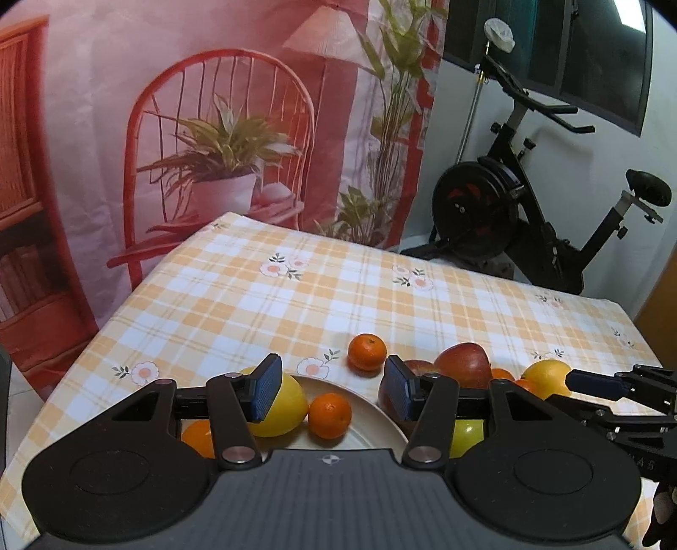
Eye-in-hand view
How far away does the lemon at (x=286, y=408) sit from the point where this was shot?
About 0.21 metres.

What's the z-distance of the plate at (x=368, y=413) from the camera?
About 0.24 metres.

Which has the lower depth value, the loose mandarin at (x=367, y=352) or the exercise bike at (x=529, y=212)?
The loose mandarin is closest.

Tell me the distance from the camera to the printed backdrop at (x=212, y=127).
It's 0.47 metres away.

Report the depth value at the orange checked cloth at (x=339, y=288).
I'd say 0.42 metres.

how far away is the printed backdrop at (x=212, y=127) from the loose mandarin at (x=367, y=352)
Looks like 0.45 metres.

